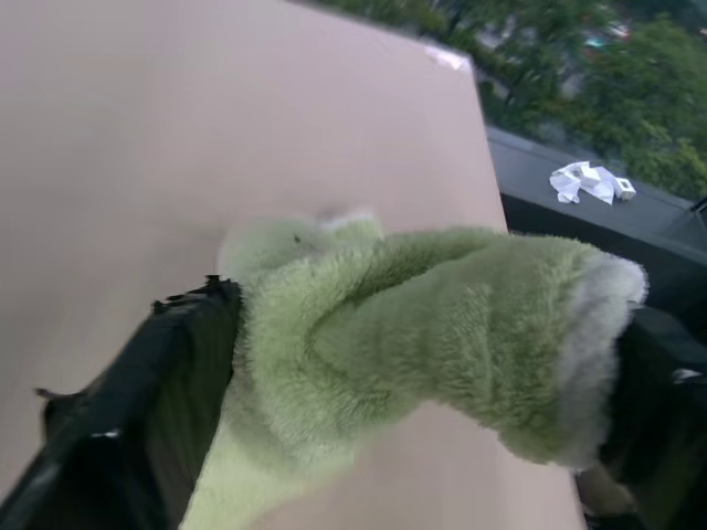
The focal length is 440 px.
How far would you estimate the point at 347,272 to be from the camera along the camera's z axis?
9.8 cm

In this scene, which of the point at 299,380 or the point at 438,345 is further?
the point at 299,380

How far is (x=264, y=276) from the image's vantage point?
0.097 meters

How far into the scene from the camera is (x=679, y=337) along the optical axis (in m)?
0.062

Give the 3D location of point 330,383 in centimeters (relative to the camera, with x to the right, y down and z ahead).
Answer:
(-0.4, 2.6, 9.6)

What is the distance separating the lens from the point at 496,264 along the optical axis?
74 mm

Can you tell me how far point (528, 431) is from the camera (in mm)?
68

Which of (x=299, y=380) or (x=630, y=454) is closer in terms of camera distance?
(x=630, y=454)

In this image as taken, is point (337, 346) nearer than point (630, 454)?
No

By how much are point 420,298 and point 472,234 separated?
0.99 inches

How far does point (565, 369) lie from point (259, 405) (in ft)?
0.211

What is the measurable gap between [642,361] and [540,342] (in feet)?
0.045

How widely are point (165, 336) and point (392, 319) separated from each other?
0.041m

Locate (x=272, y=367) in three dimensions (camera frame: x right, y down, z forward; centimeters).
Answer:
(-1.7, 2.2, 9.5)

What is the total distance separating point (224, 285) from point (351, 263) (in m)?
0.028

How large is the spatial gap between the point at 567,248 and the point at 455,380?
28 mm

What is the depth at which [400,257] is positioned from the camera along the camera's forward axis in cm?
10.0

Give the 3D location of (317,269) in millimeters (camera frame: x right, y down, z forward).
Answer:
(-7, 1, 98)

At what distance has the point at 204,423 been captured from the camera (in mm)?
76

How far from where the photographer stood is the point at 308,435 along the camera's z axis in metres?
0.100

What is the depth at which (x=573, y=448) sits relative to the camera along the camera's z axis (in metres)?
0.068
